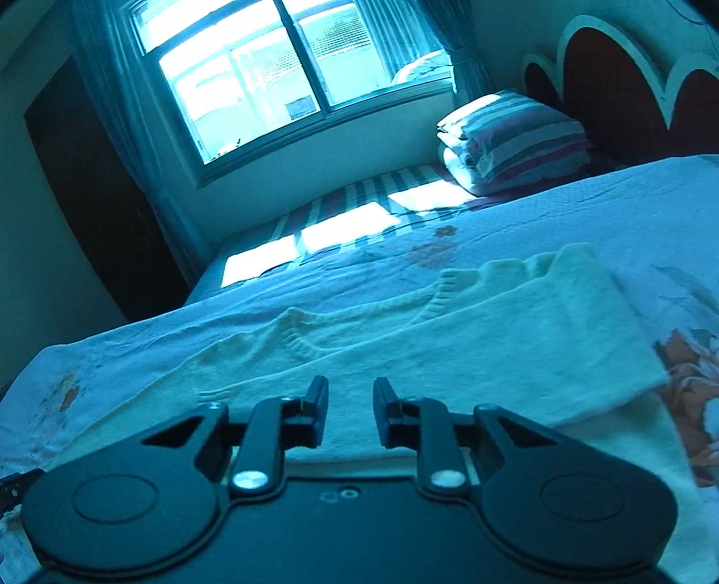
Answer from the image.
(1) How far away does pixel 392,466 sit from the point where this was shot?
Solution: 0.185 metres
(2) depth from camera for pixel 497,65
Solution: 1.343 metres
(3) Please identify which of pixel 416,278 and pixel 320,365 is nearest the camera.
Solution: pixel 320,365
